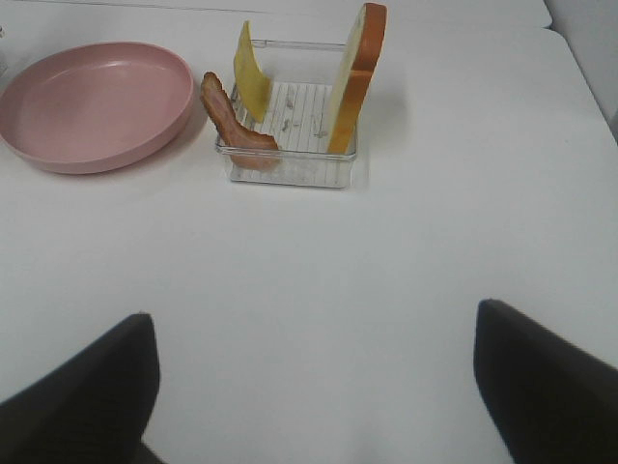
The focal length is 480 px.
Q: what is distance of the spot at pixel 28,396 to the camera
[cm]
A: ~8.1cm
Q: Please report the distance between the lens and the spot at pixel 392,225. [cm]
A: ~45.2cm
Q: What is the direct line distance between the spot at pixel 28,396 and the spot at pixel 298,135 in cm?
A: ~46.6cm
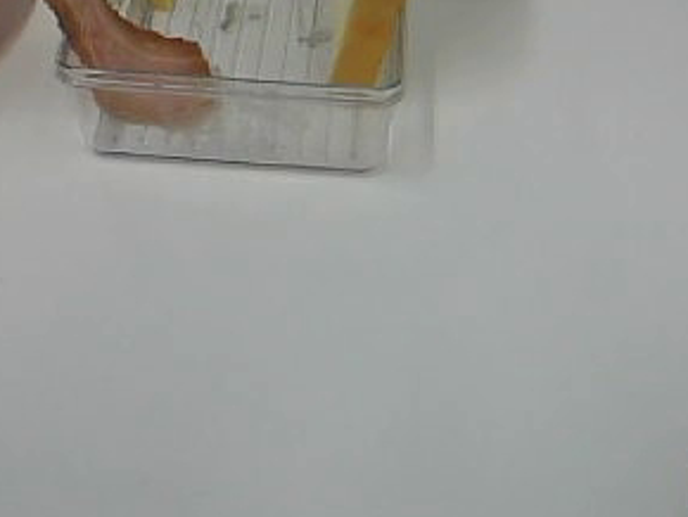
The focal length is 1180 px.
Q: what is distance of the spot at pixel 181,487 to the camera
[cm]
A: ~38.9cm
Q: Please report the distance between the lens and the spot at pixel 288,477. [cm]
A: ~39.3cm
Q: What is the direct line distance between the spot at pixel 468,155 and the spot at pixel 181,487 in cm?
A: ~18.7cm
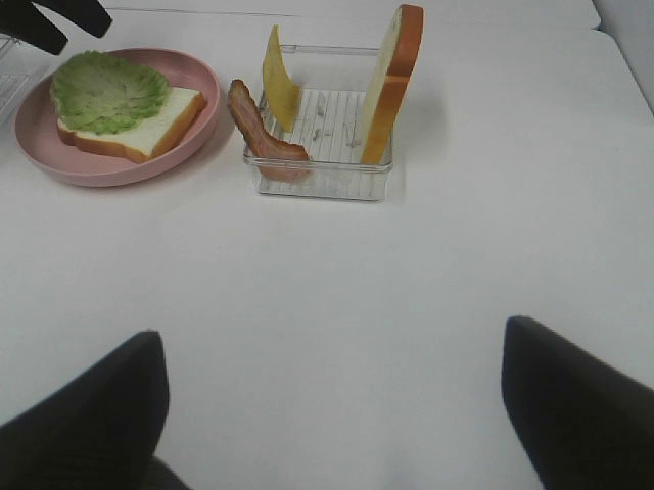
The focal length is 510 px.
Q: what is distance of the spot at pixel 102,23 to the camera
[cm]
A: ~46.7cm
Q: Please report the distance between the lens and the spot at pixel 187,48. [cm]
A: ~65.0cm
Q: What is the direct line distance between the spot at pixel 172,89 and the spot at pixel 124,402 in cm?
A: ~50.9cm
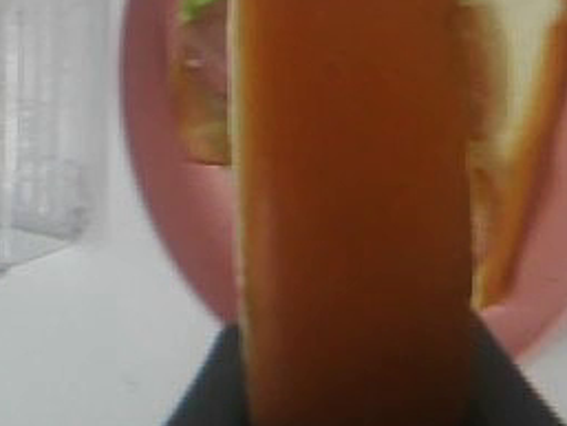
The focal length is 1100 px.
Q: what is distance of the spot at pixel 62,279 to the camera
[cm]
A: ~50.5cm
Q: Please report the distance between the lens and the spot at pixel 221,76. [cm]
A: ~39.3cm
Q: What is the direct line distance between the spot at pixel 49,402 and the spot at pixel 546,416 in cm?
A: ~44.8cm
